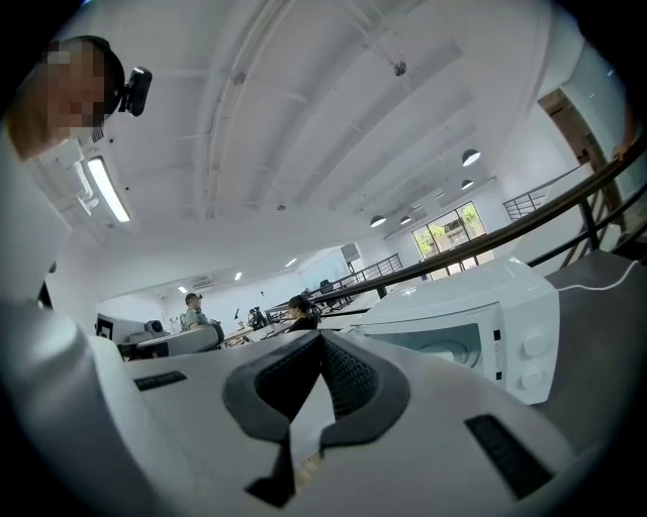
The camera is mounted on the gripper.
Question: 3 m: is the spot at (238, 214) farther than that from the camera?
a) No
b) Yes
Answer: b

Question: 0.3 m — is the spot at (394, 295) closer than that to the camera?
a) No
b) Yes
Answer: a

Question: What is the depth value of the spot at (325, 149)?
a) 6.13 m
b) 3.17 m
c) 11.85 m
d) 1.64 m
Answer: b

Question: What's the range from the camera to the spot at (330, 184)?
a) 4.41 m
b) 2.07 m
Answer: a

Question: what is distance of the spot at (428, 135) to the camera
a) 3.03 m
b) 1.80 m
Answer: a

